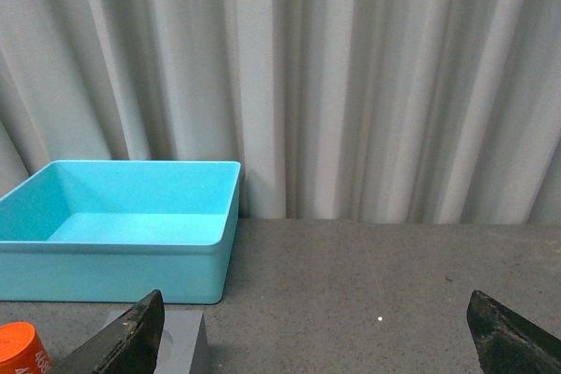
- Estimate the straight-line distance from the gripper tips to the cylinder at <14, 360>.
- Something like 32 centimetres.
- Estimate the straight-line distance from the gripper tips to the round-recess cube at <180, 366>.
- Something like 24 centimetres.
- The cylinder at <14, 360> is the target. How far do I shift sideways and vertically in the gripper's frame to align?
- You'd move 23 centimetres left and 19 centimetres down.
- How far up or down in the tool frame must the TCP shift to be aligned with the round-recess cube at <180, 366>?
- Shift 19 centimetres down.
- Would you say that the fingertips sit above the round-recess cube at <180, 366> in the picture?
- Yes.
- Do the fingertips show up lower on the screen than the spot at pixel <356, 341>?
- No.
